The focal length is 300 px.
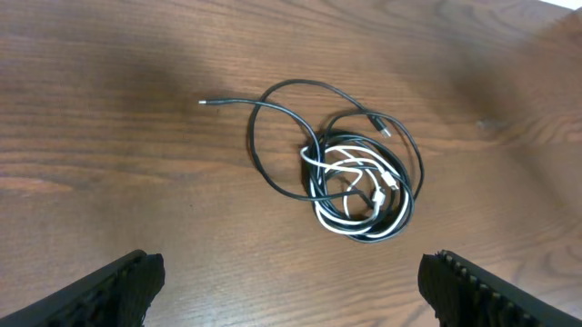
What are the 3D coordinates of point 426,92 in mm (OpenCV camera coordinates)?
(207, -111, 456)

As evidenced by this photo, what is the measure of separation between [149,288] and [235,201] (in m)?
0.21

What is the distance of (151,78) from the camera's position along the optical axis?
11.57 inches

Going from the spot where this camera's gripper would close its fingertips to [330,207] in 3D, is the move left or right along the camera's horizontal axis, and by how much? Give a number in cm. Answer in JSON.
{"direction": "right", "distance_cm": 4.1}

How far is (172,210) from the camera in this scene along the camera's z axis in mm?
272

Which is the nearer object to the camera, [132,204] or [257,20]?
[132,204]

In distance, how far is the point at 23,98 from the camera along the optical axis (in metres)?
0.25

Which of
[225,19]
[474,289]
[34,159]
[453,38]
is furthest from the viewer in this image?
[453,38]

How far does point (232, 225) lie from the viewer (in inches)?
11.46

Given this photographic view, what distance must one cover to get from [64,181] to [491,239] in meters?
0.53

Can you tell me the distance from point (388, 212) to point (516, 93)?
0.42 metres

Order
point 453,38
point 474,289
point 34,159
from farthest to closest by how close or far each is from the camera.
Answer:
1. point 453,38
2. point 34,159
3. point 474,289

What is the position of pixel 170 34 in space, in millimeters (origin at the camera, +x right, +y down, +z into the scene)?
(-131, -138, 313)

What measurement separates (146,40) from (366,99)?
0.27 m

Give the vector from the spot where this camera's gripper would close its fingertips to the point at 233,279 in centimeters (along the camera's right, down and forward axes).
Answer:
(-5.6, 7.6, 18.4)

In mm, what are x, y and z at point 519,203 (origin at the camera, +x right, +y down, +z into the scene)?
(371, 64, 480)

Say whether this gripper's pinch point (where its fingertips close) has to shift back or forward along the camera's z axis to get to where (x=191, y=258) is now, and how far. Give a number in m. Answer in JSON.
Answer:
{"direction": "forward", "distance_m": 0.174}

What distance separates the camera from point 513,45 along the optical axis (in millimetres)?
600

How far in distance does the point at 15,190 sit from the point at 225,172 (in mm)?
166

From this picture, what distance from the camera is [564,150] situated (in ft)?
1.89

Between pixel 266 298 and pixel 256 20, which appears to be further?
pixel 256 20

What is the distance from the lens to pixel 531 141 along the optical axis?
1.768 feet

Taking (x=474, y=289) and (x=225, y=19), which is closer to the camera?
(x=474, y=289)

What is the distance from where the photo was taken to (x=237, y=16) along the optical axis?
0.35 m

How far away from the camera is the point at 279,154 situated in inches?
13.00

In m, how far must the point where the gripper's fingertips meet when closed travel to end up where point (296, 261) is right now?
0.22

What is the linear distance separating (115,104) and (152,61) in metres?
0.06
